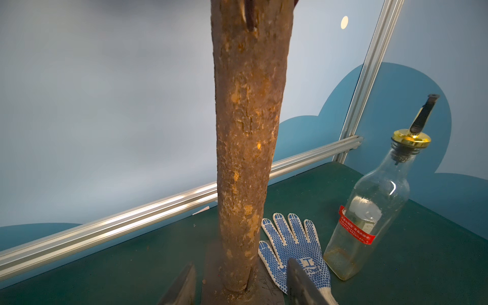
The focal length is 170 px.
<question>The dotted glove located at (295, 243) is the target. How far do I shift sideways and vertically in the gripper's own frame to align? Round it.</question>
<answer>right by 12 centimetres / down by 21 centimetres</answer>
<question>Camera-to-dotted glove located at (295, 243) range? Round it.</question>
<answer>approximately 36 centimetres</answer>
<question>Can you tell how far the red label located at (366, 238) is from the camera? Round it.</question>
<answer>approximately 25 centimetres</answer>
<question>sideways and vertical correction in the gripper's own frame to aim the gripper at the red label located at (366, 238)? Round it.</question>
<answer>right by 19 centimetres / down by 11 centimetres</answer>
